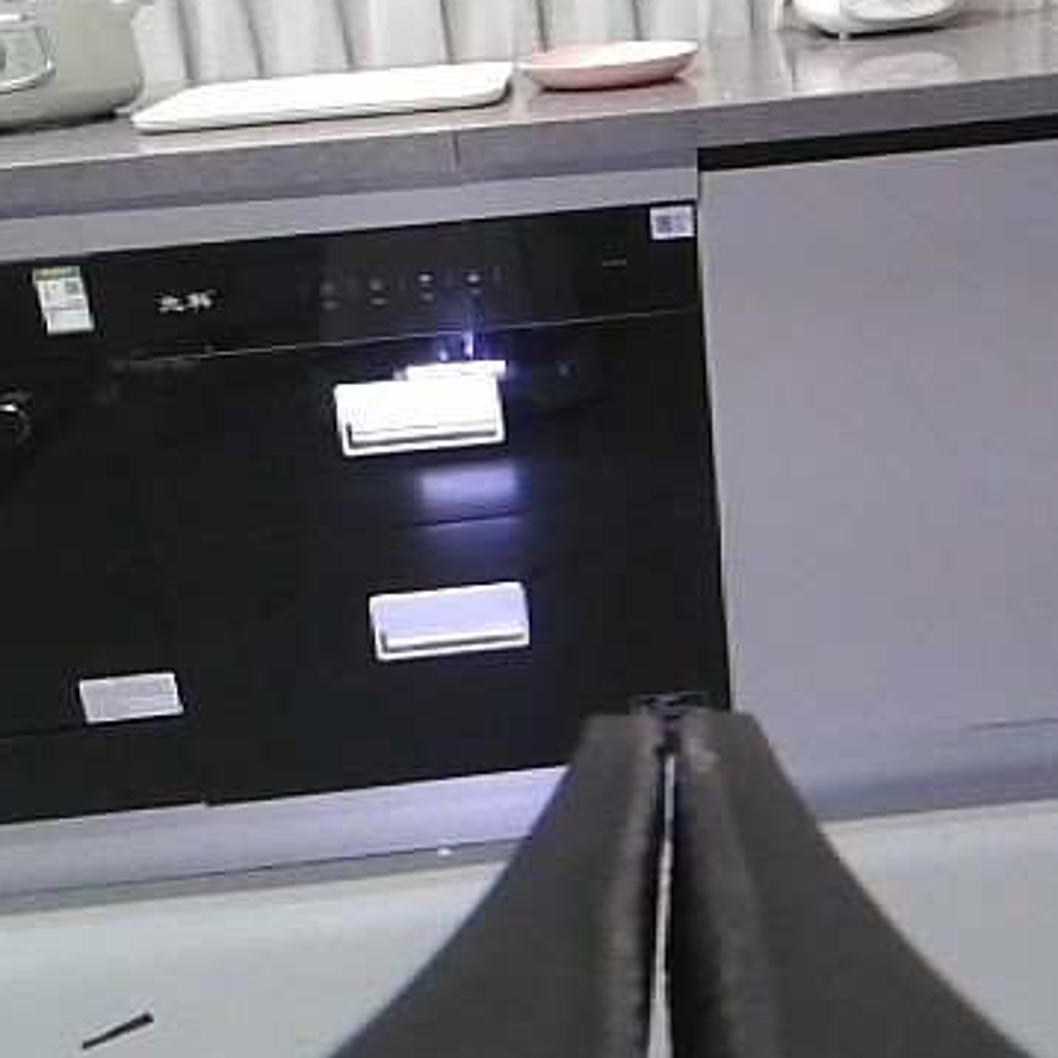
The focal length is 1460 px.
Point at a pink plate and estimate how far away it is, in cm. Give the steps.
Position in the image: (586, 66)
Edge pixels: (518, 65), (687, 65)
Span in the image = 687 − 518 = 169 px
Physical span ≈ 18.9 cm
Distance = focal length × physical span / span in the image = 1460 × 18.9 / 169 = 163.3 cm
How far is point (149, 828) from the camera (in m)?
1.661
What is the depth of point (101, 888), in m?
1.684
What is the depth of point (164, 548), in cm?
152.4
